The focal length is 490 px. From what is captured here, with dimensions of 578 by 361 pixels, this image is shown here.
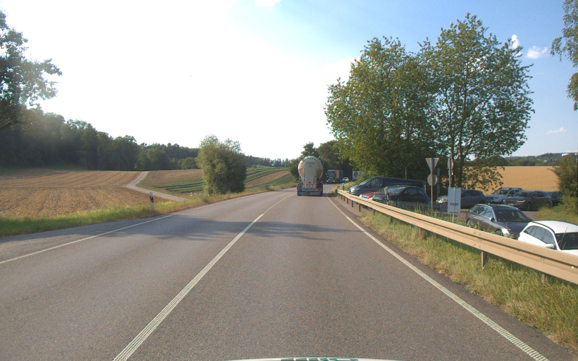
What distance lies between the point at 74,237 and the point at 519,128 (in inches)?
1591

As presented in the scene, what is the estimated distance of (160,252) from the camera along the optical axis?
10148 mm

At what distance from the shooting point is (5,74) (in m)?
20.3

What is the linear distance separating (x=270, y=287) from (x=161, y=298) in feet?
5.08

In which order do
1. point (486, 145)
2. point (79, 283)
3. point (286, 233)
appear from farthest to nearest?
1. point (486, 145)
2. point (286, 233)
3. point (79, 283)

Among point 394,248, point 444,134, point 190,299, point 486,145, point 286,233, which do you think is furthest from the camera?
point 486,145

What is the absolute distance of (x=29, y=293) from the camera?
6.51 meters

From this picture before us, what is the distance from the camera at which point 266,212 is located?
22695 millimetres

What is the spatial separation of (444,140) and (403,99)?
4739mm

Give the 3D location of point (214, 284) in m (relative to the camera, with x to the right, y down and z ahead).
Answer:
(-1.16, 1.50, 7.12)

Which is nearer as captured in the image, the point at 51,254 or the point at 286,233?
the point at 51,254

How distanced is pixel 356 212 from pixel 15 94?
16263 mm

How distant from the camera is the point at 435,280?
772 centimetres

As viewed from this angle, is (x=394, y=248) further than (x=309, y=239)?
No

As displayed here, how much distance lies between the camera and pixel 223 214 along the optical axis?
69.9 feet

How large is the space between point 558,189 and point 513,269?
3088 centimetres

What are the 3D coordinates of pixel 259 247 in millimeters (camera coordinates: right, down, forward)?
(-764, 1501, 10937)

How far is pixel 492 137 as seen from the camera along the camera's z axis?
3927cm

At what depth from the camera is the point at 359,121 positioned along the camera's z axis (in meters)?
41.3

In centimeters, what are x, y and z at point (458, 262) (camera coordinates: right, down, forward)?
(308, 151, 908)

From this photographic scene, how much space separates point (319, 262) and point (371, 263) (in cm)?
96

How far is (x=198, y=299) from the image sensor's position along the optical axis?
622cm
